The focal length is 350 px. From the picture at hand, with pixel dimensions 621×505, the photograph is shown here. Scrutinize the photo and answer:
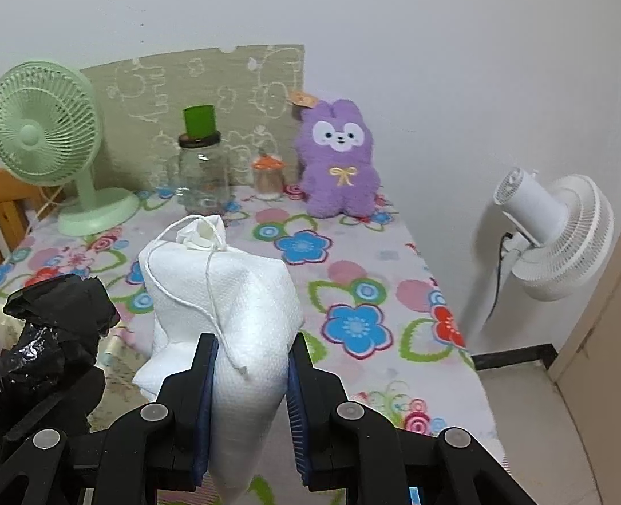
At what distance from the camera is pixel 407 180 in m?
0.748

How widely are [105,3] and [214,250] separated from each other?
2.252 ft

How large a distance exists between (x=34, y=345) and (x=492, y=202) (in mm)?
909

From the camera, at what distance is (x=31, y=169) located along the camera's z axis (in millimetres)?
419

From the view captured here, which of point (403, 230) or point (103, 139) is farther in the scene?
point (103, 139)

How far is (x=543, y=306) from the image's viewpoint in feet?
3.428

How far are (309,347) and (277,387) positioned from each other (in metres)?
0.273

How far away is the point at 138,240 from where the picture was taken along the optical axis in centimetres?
52.9

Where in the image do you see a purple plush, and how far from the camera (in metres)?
[337,162], 0.580 metres

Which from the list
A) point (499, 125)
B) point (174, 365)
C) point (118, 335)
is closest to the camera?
point (174, 365)

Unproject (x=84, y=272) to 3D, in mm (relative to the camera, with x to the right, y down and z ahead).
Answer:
(-336, 30, 450)

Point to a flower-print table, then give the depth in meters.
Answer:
[375,275], 0.474 meters

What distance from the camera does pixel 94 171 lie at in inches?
26.01

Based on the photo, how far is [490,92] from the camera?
64.4 centimetres

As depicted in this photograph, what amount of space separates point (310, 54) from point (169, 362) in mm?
623

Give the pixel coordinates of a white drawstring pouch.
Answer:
(229,315)

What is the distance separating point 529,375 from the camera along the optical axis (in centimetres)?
117.7

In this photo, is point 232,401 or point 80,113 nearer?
point 232,401

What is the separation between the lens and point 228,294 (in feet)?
0.372

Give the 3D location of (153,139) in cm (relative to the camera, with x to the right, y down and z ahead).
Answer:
(-31.5, -23.5, 64.4)
